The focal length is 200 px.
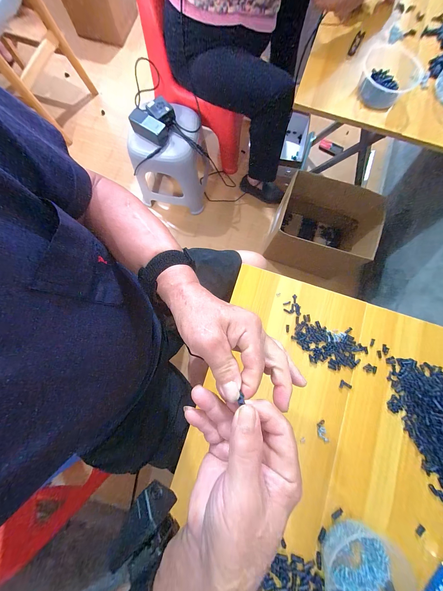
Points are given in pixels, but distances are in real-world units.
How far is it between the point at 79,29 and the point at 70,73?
572 mm

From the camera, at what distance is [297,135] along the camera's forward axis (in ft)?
3.78

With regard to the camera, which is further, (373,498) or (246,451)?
(373,498)

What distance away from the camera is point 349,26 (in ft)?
2.06

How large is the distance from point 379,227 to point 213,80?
0.85 m

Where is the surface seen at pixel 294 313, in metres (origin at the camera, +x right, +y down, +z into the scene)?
(0.163, 0.041, 0.452)

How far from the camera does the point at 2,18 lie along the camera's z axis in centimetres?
100.2

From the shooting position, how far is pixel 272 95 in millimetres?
769

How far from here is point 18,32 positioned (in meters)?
1.04

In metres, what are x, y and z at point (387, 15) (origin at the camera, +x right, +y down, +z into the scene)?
(0.538, -0.904, 0.652)

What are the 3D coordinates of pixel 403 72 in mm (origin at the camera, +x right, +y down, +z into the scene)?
(517, -635, 574)

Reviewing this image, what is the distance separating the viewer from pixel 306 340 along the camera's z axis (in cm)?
44.0

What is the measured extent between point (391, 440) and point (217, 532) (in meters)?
0.45

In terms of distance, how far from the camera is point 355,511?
0.37 m

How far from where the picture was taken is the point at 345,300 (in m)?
0.46

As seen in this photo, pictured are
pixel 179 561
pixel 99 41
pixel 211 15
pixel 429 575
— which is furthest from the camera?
pixel 99 41

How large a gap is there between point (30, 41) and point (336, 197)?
1747mm

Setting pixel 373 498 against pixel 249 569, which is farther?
pixel 373 498

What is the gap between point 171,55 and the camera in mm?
768

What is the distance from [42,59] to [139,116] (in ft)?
3.26

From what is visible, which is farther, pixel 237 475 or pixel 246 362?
pixel 246 362

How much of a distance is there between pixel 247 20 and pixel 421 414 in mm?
1185

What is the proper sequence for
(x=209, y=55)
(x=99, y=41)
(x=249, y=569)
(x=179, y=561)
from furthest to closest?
(x=99, y=41) > (x=209, y=55) > (x=179, y=561) > (x=249, y=569)
